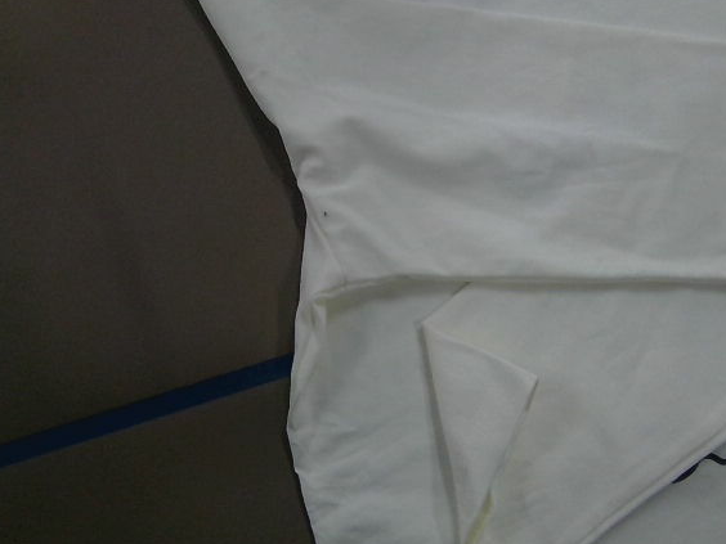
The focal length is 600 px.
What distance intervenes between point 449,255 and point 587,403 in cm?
9.3

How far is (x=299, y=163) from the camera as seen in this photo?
0.299 meters

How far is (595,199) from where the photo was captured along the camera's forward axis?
0.974 ft

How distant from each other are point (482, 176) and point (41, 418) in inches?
9.25

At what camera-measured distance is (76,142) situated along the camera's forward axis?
0.297m

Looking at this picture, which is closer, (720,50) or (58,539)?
(58,539)

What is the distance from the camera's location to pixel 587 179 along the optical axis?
30.0cm

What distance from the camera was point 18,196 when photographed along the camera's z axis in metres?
0.290

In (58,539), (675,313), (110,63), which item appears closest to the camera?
(58,539)

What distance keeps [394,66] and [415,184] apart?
2.63 inches

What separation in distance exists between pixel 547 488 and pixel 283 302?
146mm

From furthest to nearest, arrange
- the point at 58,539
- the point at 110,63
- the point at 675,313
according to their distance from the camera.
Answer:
the point at 110,63 > the point at 675,313 > the point at 58,539

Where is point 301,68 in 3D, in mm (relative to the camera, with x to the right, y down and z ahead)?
(-32, -106, 311)

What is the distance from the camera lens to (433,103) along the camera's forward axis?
31.0 cm

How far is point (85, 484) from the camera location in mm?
262

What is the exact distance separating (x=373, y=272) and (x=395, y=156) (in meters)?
0.061

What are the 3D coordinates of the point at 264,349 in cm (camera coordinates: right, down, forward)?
(-4.6, 3.6, 27.8)

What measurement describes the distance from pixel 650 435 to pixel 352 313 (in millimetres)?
147

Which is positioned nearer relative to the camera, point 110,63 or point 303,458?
point 303,458

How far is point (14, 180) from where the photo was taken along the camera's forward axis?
0.958 feet

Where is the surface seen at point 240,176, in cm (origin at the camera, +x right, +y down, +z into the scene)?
(-6.1, -4.8, 29.8)

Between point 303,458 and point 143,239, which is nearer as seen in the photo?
point 303,458

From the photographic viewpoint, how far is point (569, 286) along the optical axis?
28.7 centimetres
